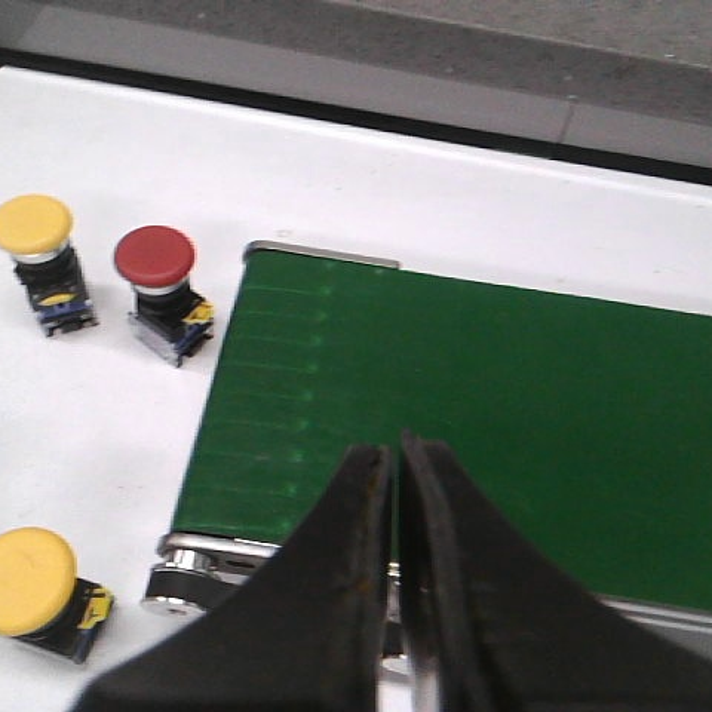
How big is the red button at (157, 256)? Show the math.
True size: about 3.6 cm
Edge pixels: (114, 256), (193, 256)
Size in the image = 193 - 114 = 79 px
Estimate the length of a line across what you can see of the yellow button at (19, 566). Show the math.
True size: about 3.7 cm
Edge pixels: (19, 530), (19, 635)
Size in the image = 635 - 530 = 105 px
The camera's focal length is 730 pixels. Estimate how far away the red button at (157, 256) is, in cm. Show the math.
Distance = focal length * true size / size in the image = 730 * 3.6 / 79 = 33.3 cm
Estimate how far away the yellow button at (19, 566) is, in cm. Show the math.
Distance = focal length * true size / size in the image = 730 * 3.7 / 105 = 25.7 cm
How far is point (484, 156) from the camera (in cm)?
53.0
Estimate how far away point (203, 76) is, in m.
0.53
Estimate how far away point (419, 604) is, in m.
0.10
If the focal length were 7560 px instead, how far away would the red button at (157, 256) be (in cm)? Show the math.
Distance = focal length * true size / size in the image = 7560 * 3.6 / 79 = 344.5 cm
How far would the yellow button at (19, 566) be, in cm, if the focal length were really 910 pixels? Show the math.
Distance = focal length * true size / size in the image = 910 * 3.7 / 105 = 32.1 cm
